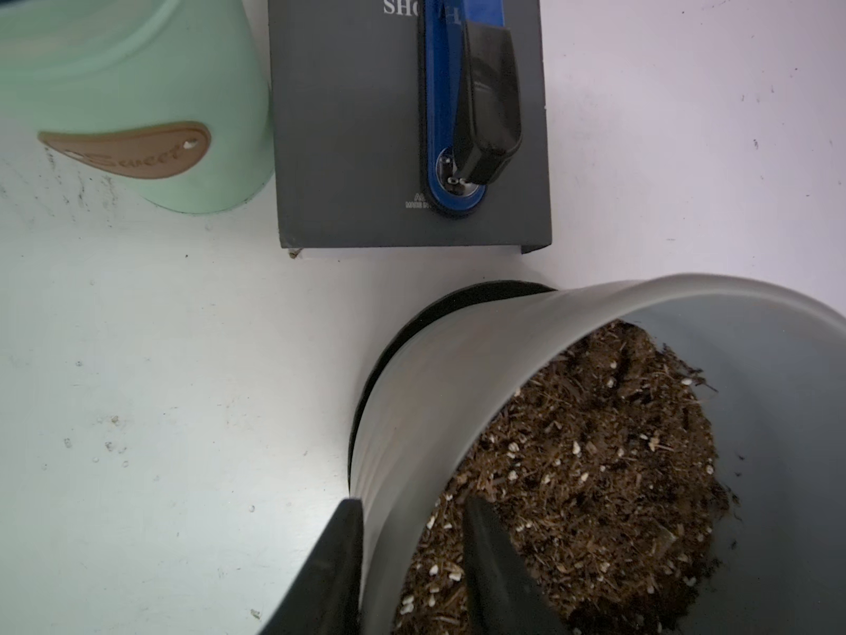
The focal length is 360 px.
| the mint-green cup in-plane TCP correction | left by 0.094 meters, up by 0.101 meters |
| end effector advance needed to reach the soil | 0.048 meters |
| hand lateral shift for the soil | right by 0.076 meters |
| sideways and up-down fingertip shift to the dark book | left by 0.042 meters, up by 0.124 meters |
| approach-axis distance from the fingertips to the dark book | 0.187 meters |
| forward reach from the gripper tips to the mint-green cup | 0.057 meters |
